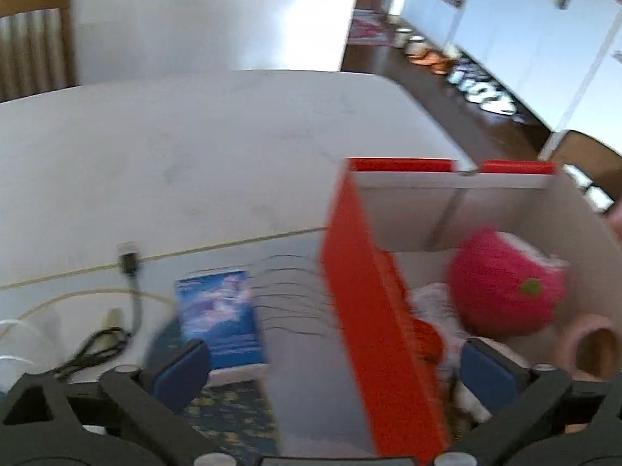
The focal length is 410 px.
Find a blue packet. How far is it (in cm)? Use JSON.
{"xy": [220, 313], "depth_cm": 26.9}
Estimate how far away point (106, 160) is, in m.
0.373
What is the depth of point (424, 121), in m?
0.531
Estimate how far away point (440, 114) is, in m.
2.062
